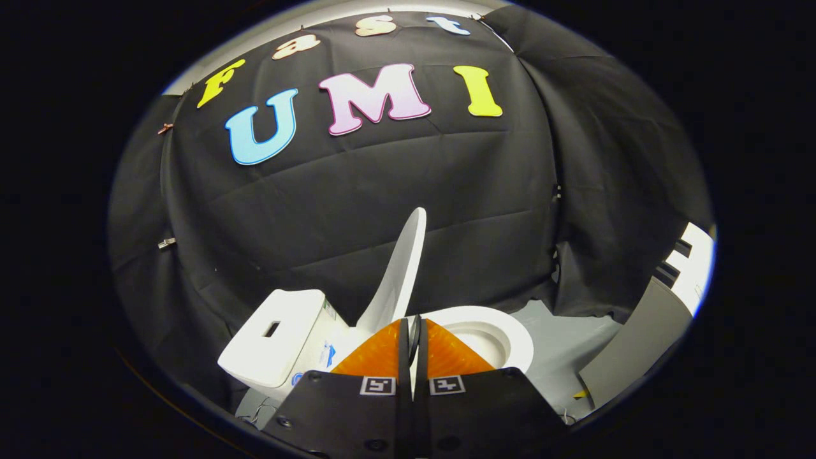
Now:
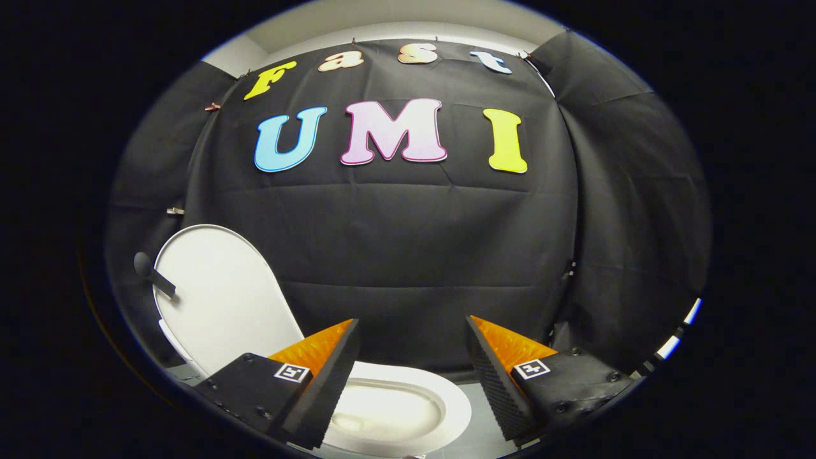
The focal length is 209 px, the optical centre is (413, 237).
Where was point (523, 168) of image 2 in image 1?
[499, 112]
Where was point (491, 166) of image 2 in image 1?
[471, 113]
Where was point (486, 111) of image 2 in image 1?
[455, 68]
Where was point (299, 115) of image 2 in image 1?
[269, 102]
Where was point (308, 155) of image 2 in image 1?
[293, 135]
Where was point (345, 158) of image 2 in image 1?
[334, 129]
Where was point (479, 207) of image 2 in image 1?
[469, 151]
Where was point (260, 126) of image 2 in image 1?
[227, 124]
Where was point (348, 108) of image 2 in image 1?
[321, 84]
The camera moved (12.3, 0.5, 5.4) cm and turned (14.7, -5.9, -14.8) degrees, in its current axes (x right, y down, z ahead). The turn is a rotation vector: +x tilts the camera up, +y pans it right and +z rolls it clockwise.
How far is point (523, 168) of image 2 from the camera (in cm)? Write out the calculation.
In image 1: (499, 112)
Lens distortion: too large to triangulate
Depth ≈ 67.9 cm
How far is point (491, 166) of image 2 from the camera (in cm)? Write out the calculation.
In image 1: (471, 113)
Lens distortion: too large to triangulate
Depth ≈ 67.4 cm
